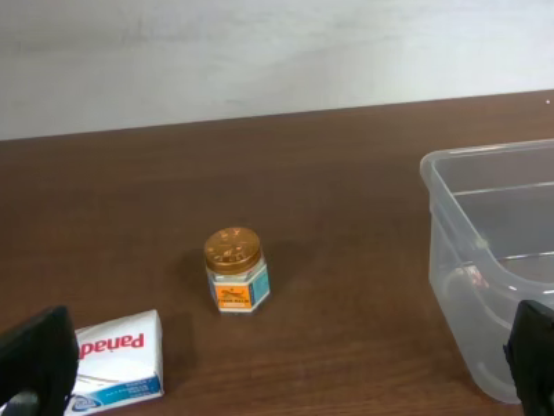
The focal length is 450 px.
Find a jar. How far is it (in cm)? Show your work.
Pixel: (232, 248)
Edges: (228, 228), (245, 312)
Span in pixels = sqrt((245 - 228)**2 + (312 - 228)**2) = 86 px
Physical span ~ 5.9 cm
Distance = focal length * physical span / span in pixels = 450 * 5.9 / 86 = 30.9 cm
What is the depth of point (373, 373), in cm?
27.0
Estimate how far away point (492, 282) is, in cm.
20.0
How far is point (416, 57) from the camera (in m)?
0.601
